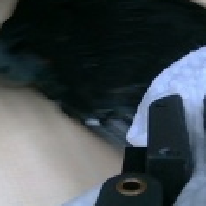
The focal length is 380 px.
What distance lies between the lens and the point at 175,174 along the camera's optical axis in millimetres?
73

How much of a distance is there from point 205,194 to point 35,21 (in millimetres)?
123

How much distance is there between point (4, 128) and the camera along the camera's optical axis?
0.17 m

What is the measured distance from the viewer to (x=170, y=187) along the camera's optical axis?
74mm

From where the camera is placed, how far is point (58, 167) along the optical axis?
15.6 centimetres

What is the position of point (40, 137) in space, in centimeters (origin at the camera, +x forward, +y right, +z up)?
(16.5, -2.6, -1.5)

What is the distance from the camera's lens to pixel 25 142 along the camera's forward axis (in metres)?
0.16

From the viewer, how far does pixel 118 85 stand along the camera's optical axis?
142 mm

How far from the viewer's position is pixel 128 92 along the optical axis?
0.458 feet

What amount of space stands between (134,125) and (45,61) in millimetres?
66

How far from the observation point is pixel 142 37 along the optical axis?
0.15 m

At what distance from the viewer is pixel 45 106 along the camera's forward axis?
0.570 feet

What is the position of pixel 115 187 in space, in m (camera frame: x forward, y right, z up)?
(0.070, 0.002, -0.016)

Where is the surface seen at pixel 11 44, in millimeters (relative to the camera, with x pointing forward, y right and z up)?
(164, -38, 25)

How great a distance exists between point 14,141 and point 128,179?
10.2cm

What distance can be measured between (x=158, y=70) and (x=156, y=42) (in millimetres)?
13
